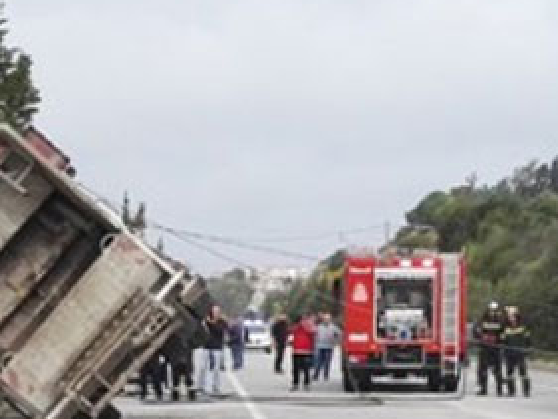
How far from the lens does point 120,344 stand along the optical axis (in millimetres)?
15918

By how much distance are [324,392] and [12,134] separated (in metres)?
14.7

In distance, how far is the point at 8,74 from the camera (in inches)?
2029

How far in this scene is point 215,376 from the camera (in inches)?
1064

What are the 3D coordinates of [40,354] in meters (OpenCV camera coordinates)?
(-2.48, 1.51, 16.01)

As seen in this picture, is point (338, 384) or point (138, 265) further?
point (338, 384)

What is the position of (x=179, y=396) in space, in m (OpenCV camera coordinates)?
(-1.72, 3.24, 26.61)

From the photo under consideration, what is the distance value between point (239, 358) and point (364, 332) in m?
10.6

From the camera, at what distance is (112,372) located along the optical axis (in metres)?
16.0

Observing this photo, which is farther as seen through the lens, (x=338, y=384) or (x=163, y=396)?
(x=338, y=384)

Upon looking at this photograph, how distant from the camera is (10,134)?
15943 mm

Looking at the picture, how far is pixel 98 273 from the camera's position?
640 inches

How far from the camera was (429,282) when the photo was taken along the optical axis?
2897 centimetres

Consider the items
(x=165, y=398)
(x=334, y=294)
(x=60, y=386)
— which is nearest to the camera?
(x=60, y=386)

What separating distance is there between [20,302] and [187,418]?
5.68 metres

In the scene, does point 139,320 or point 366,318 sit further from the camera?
point 366,318

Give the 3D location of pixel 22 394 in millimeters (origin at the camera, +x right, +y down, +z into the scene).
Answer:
(-2605, 1879, 15658)

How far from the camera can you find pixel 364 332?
28.9 metres

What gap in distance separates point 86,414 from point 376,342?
13363 mm

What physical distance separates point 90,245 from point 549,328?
37222 mm

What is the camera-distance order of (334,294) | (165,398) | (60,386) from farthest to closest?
(334,294)
(165,398)
(60,386)

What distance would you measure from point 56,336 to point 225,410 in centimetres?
747

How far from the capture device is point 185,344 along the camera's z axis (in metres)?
17.6
